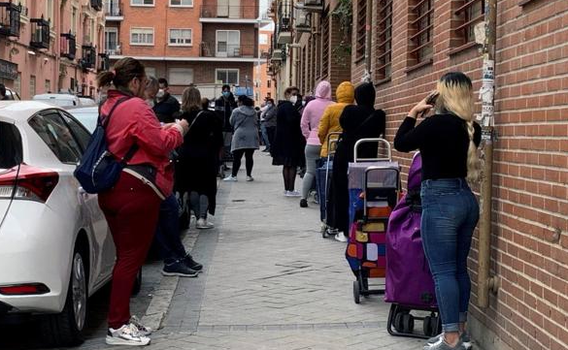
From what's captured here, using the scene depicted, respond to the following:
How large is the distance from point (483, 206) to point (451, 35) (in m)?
1.90

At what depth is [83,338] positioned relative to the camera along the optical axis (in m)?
5.98

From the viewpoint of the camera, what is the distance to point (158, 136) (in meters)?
5.98

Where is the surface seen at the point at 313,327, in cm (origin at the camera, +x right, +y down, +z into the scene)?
(21, 109, 637)

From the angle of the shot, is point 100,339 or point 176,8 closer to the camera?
point 100,339

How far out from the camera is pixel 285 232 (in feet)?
37.0

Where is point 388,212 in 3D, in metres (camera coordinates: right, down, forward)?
(0.81, 0.29, 6.94)

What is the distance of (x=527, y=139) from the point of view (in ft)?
16.2

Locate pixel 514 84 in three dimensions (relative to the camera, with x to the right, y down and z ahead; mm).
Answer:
(1335, -524, 5190)

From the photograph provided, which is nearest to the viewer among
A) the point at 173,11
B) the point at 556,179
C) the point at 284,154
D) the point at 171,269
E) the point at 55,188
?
the point at 556,179

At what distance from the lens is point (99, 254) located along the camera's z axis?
6525 millimetres

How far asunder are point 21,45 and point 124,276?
31465mm

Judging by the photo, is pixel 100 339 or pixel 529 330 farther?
pixel 100 339

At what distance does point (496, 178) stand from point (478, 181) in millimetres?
113

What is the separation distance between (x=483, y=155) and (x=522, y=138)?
1.89 ft

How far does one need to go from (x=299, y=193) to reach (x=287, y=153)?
3.98ft

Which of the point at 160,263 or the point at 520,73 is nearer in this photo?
the point at 520,73

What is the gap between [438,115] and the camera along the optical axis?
17.5 ft

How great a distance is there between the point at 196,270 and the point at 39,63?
32.5 meters

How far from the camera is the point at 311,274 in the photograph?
8.42 m

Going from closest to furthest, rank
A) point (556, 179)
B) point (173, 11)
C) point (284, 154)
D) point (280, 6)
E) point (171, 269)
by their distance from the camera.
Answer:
point (556, 179)
point (171, 269)
point (284, 154)
point (280, 6)
point (173, 11)

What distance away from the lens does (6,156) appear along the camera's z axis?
544 cm

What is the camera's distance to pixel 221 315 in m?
6.75
